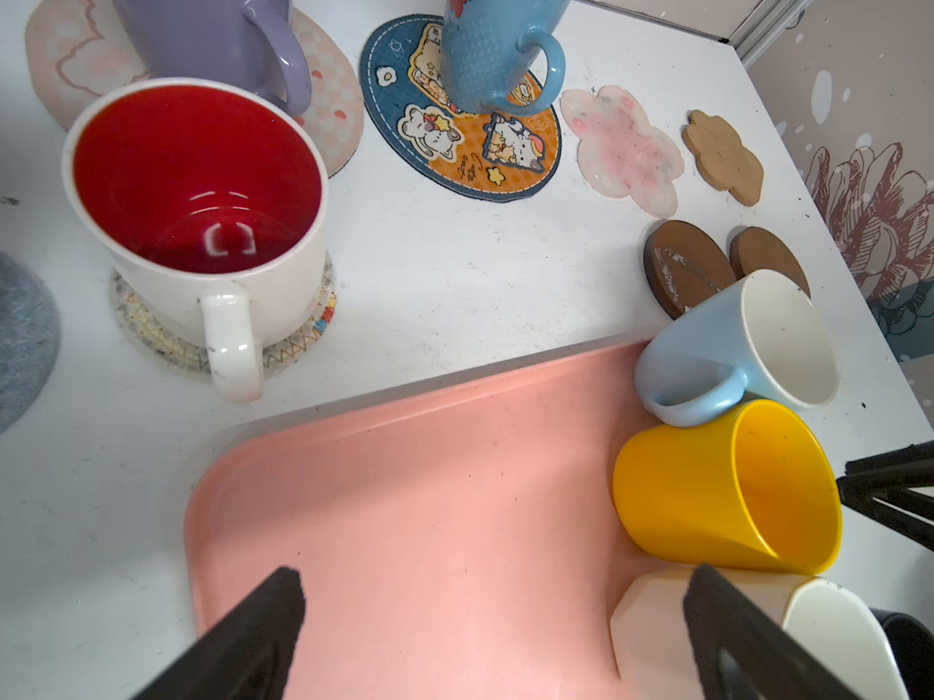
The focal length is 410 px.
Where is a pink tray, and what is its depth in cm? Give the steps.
Pixel: (435, 507)
Edges: (188, 563), (624, 532)
Size in the image = √((624 - 188)² + (563 - 532)²) = 437 px
Actual size ≈ 24.1 cm
Distance from the camera = focal length · actual size / size in the image = 410 · 24.1 / 437 = 22.6 cm
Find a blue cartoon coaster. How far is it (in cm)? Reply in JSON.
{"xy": [491, 156], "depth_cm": 33.6}
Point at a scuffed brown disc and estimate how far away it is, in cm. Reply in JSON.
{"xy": [684, 259], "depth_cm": 38.1}
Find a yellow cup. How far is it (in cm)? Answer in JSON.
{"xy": [724, 489], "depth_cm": 20.7}
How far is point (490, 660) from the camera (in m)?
0.216
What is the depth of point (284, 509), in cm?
20.0
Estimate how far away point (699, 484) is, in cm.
22.0
